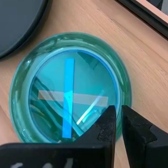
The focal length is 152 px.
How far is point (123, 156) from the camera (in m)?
0.17
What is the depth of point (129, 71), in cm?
18.3
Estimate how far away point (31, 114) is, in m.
0.20
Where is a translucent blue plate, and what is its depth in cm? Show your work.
Position in the image: (69, 100)
Endpoints: (11, 87), (130, 87)
Apparent size = 130 − 11 = 119 px
Real size ≈ 15.4 cm
Distance from the camera = focal length × real size ÷ apparent size = 152 × 15.4 ÷ 119 = 19.7 cm
